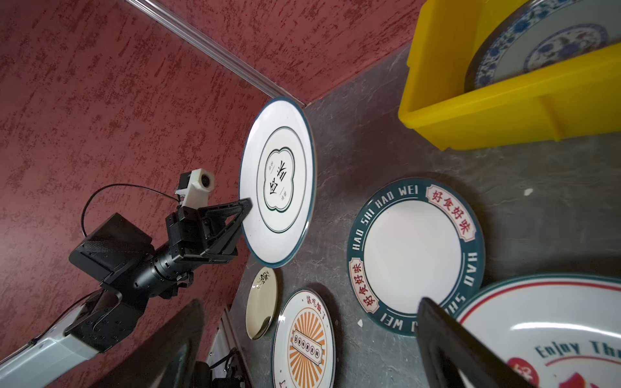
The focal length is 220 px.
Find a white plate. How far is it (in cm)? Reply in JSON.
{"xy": [277, 174], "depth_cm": 26.0}
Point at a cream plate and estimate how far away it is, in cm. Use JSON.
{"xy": [546, 321], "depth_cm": 16.4}
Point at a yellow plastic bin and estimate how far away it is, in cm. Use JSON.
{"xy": [561, 101], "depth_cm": 16.0}
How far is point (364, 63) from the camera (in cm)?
55.4
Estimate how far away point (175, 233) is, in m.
0.284
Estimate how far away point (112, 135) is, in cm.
59.9
